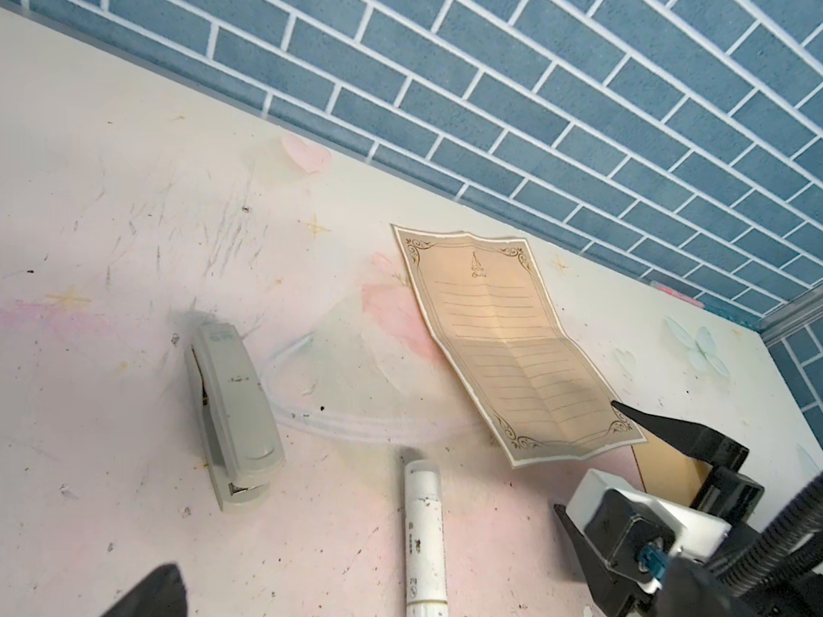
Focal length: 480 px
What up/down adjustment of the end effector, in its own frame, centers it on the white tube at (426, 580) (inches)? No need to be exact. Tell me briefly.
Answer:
It's 7 in down.
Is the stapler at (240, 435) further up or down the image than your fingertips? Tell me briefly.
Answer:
The stapler at (240, 435) is further up in the image.
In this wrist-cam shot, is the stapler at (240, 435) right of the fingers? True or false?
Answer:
False.
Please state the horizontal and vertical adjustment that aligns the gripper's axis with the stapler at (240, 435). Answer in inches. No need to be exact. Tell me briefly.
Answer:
Move 4 in left and 4 in down.
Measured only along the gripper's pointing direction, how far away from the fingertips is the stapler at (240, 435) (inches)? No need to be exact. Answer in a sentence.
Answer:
The approach depth from the fingertips to the stapler at (240, 435) is about 6 in.
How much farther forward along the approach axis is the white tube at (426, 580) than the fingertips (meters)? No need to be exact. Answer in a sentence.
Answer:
Ignoring sideways offset, the white tube at (426, 580) is ahead of the fingertips along the gripper's pointing direction by 0.13 m.
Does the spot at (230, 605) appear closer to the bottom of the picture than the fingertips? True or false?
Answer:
True.
